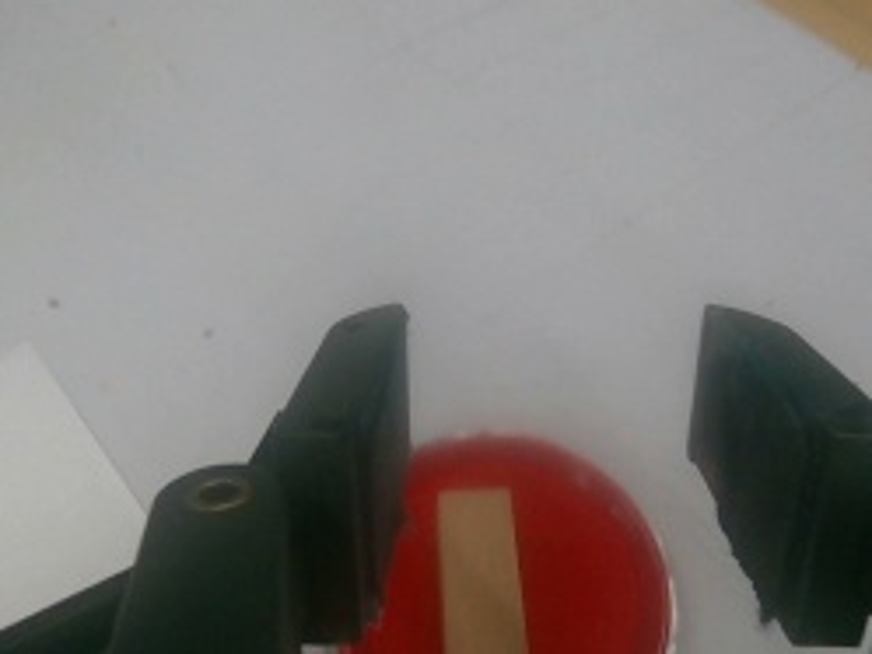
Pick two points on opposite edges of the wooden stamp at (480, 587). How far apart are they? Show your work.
True size ≈ 1.5 cm
Endpoints: (439, 590), (519, 586)
Size in pixels = √((519 − 439)² + (590 − 586)²) = 80 px
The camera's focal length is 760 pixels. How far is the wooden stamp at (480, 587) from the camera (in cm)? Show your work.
Depth = focal length × true size ÷ size in pixels = 760 × 1.5 ÷ 80 = 14.2 cm
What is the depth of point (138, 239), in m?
0.23
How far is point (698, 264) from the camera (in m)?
0.25
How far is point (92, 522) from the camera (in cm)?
18.1
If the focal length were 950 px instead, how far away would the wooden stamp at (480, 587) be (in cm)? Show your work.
Depth = focal length × true size ÷ size in pixels = 950 × 1.5 ÷ 80 = 17.8 cm
